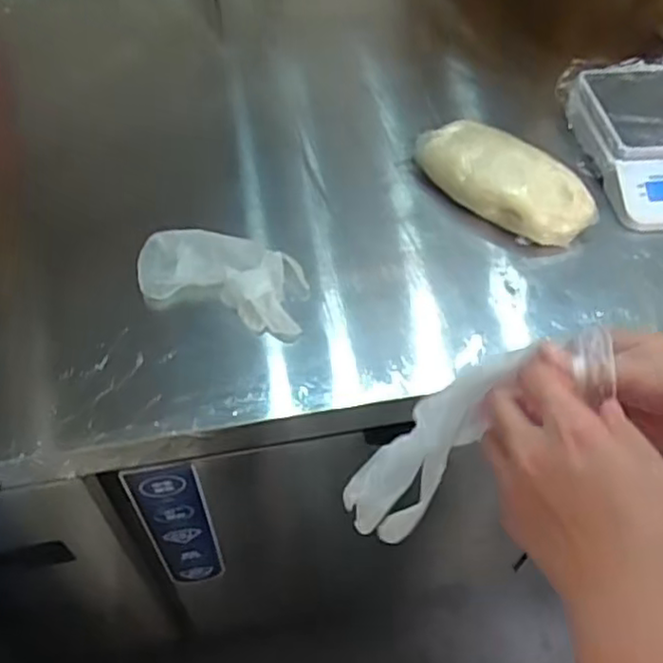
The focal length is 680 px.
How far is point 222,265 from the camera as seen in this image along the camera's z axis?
0.692 metres

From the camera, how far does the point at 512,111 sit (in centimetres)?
108.2

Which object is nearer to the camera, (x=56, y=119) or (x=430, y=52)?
(x=430, y=52)

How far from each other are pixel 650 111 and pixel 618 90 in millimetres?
46

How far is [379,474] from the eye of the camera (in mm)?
415

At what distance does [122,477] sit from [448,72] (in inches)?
28.97

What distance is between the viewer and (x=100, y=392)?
0.607 meters

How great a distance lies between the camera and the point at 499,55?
1030 mm

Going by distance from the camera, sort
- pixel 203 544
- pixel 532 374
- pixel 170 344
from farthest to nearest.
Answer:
pixel 203 544
pixel 170 344
pixel 532 374

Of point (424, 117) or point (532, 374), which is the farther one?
point (424, 117)

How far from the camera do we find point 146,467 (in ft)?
2.067

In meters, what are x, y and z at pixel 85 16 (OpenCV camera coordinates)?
(-0.415, -0.533, 1.120)

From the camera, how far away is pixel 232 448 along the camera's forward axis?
631 millimetres

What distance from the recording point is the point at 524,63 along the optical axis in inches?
41.51

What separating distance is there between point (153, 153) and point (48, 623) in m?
0.933

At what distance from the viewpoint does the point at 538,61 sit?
1.062m

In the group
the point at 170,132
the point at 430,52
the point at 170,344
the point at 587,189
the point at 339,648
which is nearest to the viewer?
the point at 170,344

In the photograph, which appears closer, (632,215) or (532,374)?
(532,374)

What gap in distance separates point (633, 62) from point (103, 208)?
3.780ft

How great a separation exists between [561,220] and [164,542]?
1.882ft

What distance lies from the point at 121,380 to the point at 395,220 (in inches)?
13.42

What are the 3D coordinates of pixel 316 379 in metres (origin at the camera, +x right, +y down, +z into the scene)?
(-0.014, 0.044, 0.624)

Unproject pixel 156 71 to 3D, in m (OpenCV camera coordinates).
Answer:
(-0.316, -0.468, 1.200)
